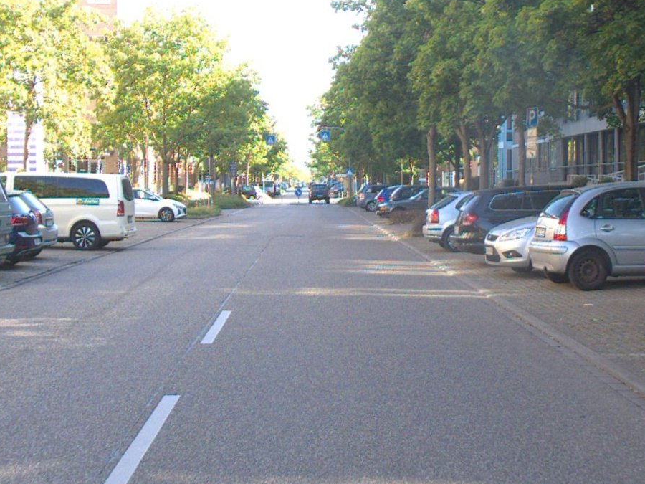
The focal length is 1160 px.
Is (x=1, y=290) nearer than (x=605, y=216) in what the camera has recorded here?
No

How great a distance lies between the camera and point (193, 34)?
188 feet

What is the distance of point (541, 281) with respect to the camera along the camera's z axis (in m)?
18.3

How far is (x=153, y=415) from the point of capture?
7924 millimetres

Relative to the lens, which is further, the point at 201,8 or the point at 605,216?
the point at 201,8

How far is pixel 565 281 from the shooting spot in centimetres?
1799

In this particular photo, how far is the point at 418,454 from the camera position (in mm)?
6745

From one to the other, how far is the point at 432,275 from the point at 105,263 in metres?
7.35

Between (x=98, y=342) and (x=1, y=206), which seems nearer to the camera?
(x=98, y=342)

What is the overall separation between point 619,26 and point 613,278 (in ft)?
22.7

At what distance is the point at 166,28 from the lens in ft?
198

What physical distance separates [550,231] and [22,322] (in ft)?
26.0

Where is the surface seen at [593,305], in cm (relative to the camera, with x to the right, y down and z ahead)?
(341, 76, 1458)

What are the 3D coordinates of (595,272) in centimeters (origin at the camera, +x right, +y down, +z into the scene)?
(404, 43, 1708)

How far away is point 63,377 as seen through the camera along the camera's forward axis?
378 inches

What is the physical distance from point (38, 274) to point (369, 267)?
19.9ft

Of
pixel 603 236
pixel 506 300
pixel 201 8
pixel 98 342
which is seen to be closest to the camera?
pixel 98 342

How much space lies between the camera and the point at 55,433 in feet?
24.4

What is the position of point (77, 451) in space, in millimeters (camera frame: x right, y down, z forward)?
(-1443, 1173, 6921)

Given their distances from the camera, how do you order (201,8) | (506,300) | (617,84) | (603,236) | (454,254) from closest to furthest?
(506,300) < (603,236) < (454,254) < (617,84) < (201,8)

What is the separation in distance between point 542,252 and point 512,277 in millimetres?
1677

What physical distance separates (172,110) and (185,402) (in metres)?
48.6

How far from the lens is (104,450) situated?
690 cm
